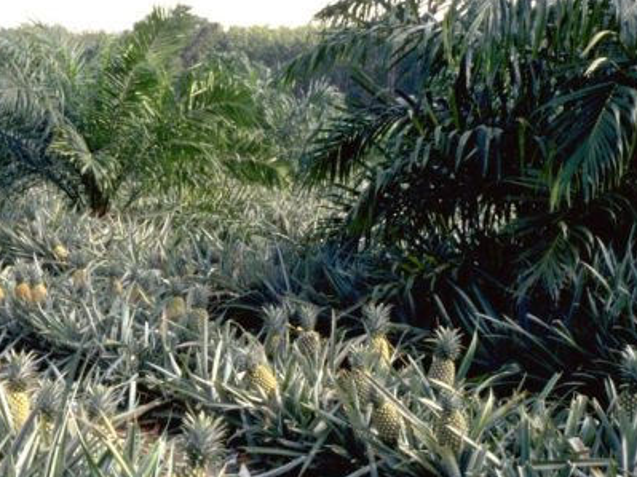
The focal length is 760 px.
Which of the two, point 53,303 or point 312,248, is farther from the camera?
point 312,248

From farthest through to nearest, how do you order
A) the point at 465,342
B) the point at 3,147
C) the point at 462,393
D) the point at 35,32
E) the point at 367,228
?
the point at 35,32 → the point at 3,147 → the point at 367,228 → the point at 465,342 → the point at 462,393

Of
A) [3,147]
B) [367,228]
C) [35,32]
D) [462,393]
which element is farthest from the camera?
[35,32]

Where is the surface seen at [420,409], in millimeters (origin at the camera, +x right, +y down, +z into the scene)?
(383, 651, 2933)

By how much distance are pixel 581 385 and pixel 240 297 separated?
7.26 feet

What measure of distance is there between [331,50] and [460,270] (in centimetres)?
177

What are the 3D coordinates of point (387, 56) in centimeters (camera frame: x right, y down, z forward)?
(42, -115, 502)

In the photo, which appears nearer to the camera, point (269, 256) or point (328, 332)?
point (328, 332)

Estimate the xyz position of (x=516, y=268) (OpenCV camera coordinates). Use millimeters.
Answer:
(1065, 172, 4332)

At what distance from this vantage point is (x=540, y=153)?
4387 millimetres

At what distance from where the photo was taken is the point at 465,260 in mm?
4517

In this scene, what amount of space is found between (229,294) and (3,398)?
252 cm

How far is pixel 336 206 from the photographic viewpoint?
5998 mm

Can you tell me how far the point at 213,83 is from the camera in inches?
332

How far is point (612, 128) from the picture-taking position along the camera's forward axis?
3.81 m

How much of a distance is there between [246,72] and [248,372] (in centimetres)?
882

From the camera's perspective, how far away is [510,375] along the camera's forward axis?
365 centimetres

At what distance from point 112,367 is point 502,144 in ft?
8.18

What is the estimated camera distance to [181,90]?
27.5ft

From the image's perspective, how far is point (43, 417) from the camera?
2517 mm

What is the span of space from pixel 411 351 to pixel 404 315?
56 centimetres

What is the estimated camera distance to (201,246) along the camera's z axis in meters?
6.04

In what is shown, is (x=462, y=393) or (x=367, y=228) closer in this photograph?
(x=462, y=393)
